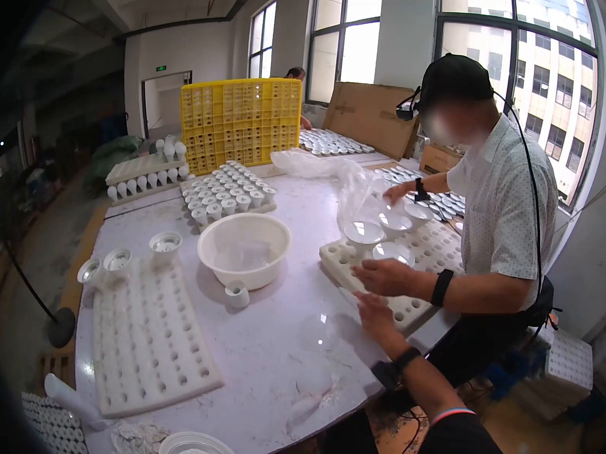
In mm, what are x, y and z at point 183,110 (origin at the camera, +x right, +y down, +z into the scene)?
(-725, -684, 1128)

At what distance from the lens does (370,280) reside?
438 mm

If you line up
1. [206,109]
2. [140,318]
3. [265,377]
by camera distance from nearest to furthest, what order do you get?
[265,377] < [140,318] < [206,109]

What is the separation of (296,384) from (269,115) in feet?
4.787

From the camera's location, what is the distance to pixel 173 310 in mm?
548

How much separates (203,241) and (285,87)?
3.857ft

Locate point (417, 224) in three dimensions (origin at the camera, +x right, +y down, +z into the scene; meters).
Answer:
(0.443, -0.010, 0.832)

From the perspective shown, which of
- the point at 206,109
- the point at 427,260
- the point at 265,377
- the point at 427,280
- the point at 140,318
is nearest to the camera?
the point at 427,280

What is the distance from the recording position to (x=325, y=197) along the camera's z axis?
1.173m

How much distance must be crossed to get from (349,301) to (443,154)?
1.315m

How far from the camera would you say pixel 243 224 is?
2.620ft

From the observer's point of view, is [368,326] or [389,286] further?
[368,326]

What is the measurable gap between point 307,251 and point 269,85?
3.624 feet

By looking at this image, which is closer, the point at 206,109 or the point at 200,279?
the point at 200,279

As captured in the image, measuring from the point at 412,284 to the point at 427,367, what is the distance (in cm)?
16.5

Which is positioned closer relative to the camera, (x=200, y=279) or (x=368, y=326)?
(x=368, y=326)

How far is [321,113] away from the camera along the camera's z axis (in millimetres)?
3100

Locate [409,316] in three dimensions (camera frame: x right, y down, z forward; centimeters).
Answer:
(26.7, 22.9, 51.7)

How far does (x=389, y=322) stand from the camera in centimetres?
43.9

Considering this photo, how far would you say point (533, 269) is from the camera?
24.8cm

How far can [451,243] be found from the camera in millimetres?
764

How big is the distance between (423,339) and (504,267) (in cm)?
33.3

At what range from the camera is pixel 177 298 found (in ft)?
1.926
